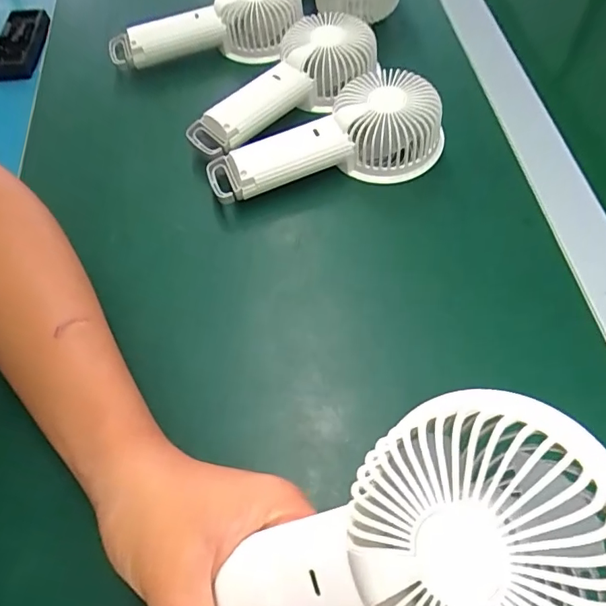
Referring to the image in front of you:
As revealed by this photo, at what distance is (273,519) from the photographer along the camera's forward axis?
0.671 feet

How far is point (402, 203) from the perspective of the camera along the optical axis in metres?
0.37

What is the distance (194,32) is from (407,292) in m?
0.32

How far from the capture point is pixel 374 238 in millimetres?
352

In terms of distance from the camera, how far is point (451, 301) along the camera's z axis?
12.91 inches

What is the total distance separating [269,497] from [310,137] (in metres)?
0.25

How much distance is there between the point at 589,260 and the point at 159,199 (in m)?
0.33

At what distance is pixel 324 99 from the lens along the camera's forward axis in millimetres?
403

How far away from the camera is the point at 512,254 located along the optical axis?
344mm

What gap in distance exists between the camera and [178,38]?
18.68 inches

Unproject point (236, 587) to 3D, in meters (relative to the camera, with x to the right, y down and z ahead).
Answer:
(-0.026, 0.111, 0.190)

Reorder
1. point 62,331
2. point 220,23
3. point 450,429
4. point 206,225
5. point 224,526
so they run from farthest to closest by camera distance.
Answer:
1. point 220,23
2. point 206,225
3. point 62,331
4. point 224,526
5. point 450,429

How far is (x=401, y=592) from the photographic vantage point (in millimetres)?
149

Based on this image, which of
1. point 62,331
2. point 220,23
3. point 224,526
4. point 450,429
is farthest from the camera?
point 220,23

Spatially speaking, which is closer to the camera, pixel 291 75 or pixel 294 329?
pixel 294 329

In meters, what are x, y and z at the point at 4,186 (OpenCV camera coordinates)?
(-0.189, -0.074, 0.308)

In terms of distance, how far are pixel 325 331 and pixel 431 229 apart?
11.3 cm

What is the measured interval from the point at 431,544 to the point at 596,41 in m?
1.23

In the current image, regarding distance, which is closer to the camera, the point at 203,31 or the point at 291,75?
the point at 291,75

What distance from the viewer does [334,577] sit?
16.7 cm

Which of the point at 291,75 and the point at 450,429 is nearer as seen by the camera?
the point at 450,429

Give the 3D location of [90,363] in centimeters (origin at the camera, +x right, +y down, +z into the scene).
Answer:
(-11.1, 3.2, 25.3)

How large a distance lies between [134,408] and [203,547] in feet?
0.28
